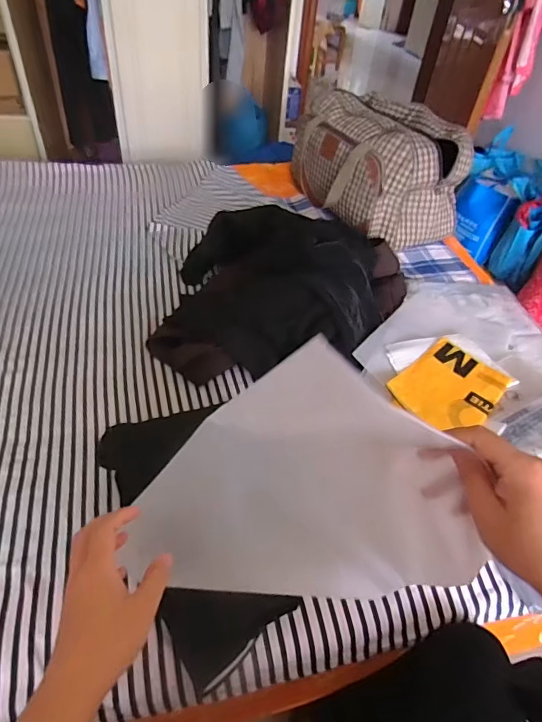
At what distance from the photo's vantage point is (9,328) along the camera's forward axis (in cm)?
100.3

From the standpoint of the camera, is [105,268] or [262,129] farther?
[262,129]

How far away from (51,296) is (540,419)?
1.091 metres

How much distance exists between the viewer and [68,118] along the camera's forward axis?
6.706 feet

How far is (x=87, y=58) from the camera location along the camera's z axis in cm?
179.8

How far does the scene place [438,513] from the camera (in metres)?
0.393

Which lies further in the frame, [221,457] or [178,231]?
[178,231]

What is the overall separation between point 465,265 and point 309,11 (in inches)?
66.26

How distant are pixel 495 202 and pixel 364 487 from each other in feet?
6.210

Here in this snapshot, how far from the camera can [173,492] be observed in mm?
504

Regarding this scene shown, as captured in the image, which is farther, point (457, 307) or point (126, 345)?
point (457, 307)

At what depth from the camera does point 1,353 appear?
94.4 centimetres

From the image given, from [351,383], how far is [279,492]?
0.733 ft

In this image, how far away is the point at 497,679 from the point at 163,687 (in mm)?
425

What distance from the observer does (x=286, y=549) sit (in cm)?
51.3

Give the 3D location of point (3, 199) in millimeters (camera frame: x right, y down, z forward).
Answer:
(-774, -467, 1300)

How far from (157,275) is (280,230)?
333 mm

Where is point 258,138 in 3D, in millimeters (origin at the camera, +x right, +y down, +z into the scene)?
(-60, -1044, 2111)

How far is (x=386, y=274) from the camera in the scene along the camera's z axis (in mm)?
1091

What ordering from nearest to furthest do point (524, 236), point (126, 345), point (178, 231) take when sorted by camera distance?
point (126, 345) → point (178, 231) → point (524, 236)

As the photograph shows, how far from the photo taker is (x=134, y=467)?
2.453ft

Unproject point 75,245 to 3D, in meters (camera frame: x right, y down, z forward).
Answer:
(-0.526, -0.311, 1.208)

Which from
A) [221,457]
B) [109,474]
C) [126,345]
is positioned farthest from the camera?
[126,345]
